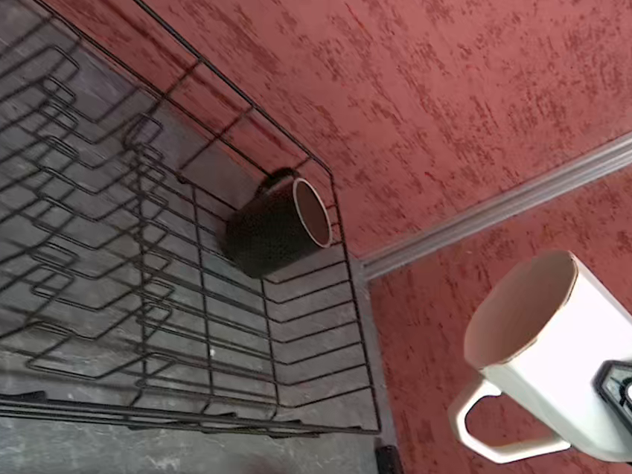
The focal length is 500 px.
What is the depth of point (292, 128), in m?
0.705
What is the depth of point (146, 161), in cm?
54.4
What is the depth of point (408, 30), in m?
0.595
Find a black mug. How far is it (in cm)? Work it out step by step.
Position in the image: (277, 230)
Endpoints: (221, 249), (322, 199)
Span in pixels = √((322 − 221)² + (249 − 199)²) = 113 px
True span ≈ 13.1 cm
Distance from the camera = focal length × true span / span in pixels = 500 × 13.1 / 113 = 58.0 cm
